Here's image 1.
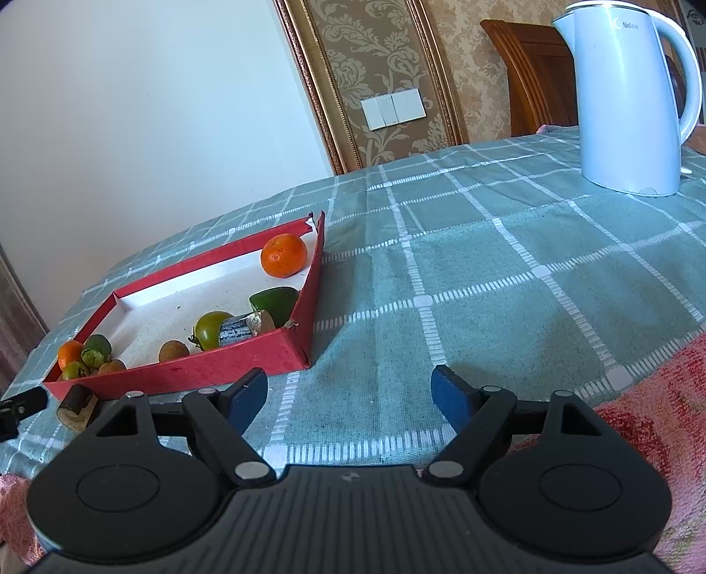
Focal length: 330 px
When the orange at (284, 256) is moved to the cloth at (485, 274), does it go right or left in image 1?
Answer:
right
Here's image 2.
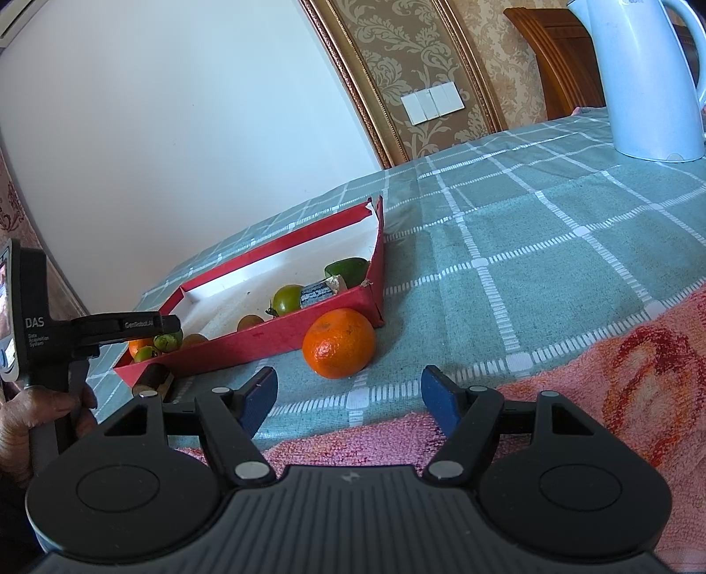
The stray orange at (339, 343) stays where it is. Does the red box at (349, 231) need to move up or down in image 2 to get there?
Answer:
down
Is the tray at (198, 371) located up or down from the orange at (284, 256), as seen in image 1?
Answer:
down
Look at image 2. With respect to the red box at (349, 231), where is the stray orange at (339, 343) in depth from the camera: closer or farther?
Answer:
closer
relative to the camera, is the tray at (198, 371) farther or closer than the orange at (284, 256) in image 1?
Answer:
closer
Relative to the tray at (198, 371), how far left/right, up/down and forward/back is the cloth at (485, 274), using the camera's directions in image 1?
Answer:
right: 20.0 centimetres; up: 6.6 centimetres; forward: 2.9 centimetres
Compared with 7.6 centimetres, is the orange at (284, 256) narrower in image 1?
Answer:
yes
